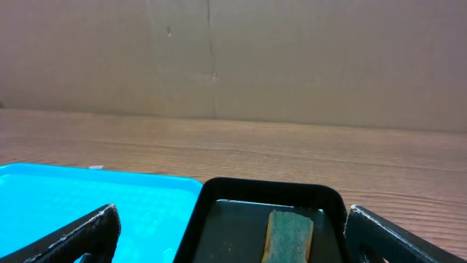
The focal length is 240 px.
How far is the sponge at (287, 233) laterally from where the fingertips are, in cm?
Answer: right 6.5
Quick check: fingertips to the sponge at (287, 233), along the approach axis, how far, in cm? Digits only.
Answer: 12.9
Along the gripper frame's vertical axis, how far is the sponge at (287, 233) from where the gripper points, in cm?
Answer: down 15.2
